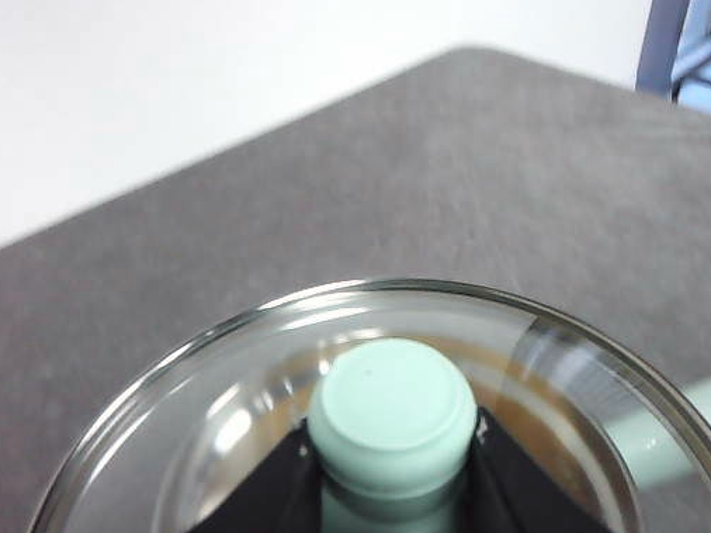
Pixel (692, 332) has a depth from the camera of 0.452m.
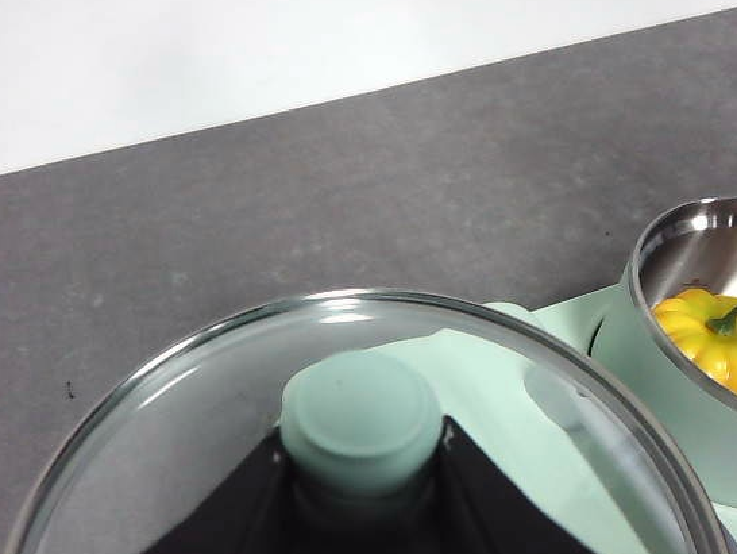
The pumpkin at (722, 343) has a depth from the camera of 0.342m.
